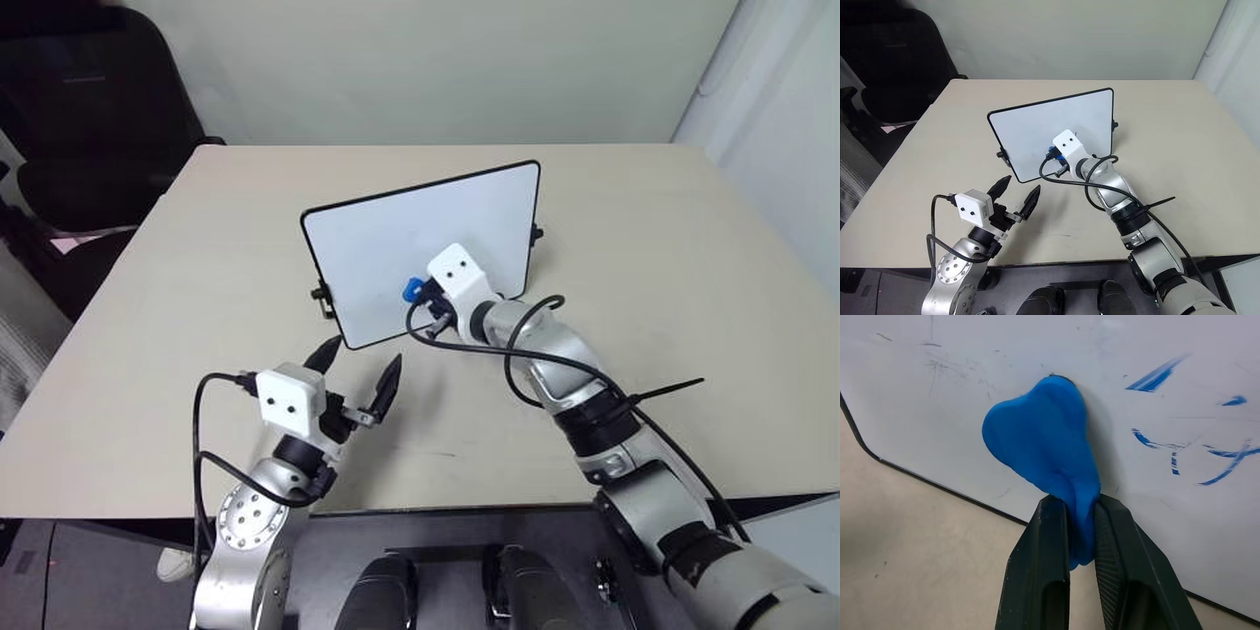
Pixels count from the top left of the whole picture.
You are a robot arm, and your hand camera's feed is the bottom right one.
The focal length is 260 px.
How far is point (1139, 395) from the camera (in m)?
0.079
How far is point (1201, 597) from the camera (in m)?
0.131
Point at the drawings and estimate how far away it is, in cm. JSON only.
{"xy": [1181, 446], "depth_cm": 8.5}
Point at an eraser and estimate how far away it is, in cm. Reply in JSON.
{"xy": [1043, 456], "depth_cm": 8.7}
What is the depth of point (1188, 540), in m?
0.110
